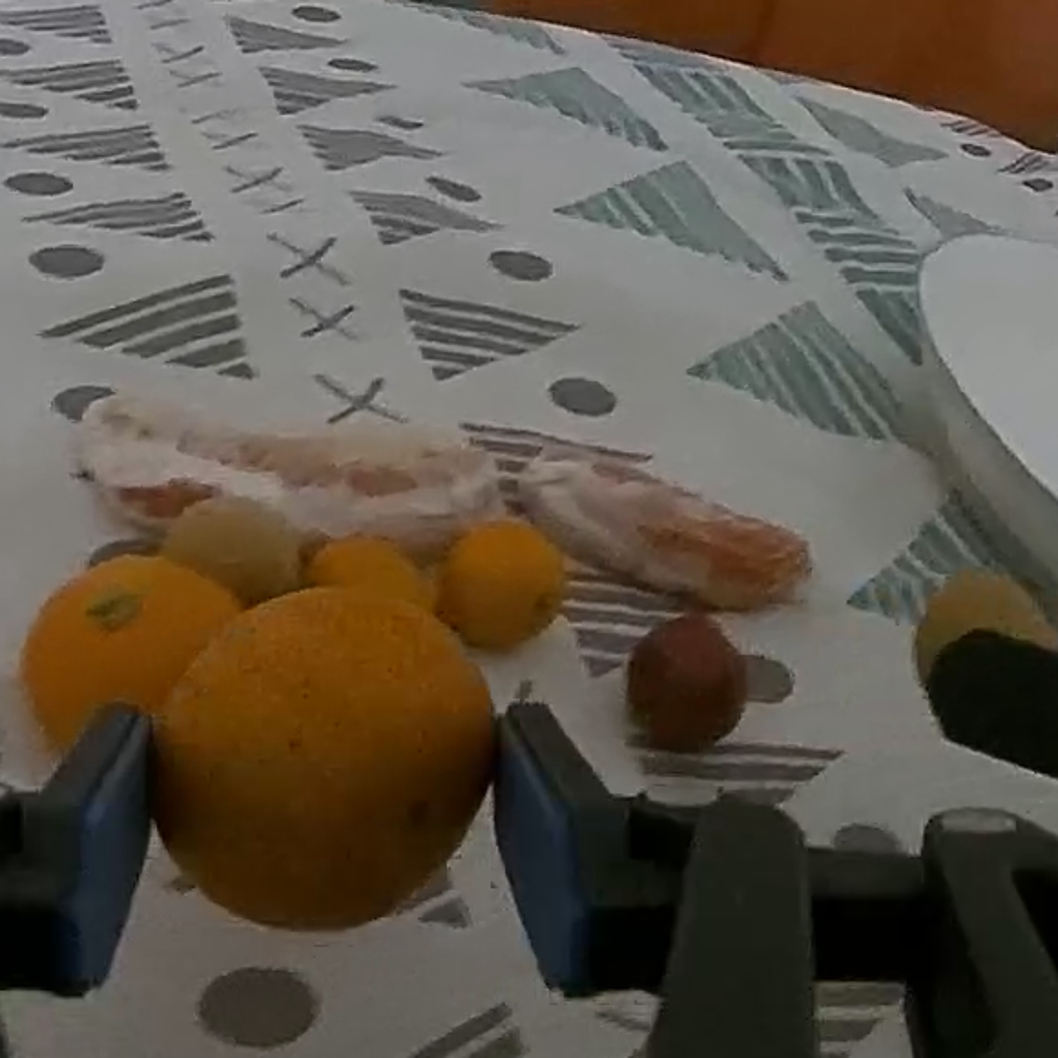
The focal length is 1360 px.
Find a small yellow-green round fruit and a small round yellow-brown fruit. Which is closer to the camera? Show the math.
Small yellow-green round fruit: pixel (238, 542), depth ≈ 24.0 cm
Small round yellow-brown fruit: pixel (329, 739), depth ≈ 13.3 cm
Compare the depths: 13.3 < 24.0
Closer to the camera: small round yellow-brown fruit
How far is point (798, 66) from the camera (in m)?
0.880
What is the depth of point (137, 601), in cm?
21.0
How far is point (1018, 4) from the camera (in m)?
0.849
